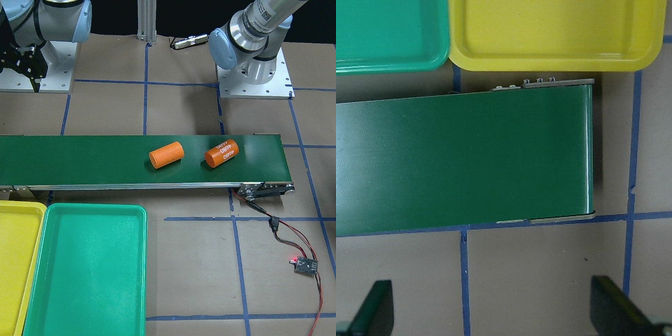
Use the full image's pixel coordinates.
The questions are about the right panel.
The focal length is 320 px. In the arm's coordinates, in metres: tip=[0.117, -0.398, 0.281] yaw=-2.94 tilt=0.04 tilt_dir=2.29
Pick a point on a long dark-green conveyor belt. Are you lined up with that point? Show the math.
Long dark-green conveyor belt: pixel (415, 168)
Where the gripper would land: (472, 194)
Error right in the picture ≈ -0.065 m
Error up in the picture ≈ 0.032 m
Picture right, in the arm's axes = (cos(yaw), sin(yaw)) = (cos(-2.94), sin(-2.94)) = (-0.980, -0.200)
Picture up, in the arm's axes = (-sin(yaw), cos(yaw)) = (0.200, -0.980)
Move = error right × picture right + error up × picture up = -0.065 × (-0.980, -0.200) + 0.032 × (0.200, -0.980) = (0.070, -0.018) m
Goal = tip + move = (0.117, -0.398) + (0.070, -0.018) = (0.187, -0.416) m
Distance to move = √(0.070² + (-0.018)²) = 0.072 m
Lined up (within 0.02 m)? 0.072 ≥ 0.02, so no
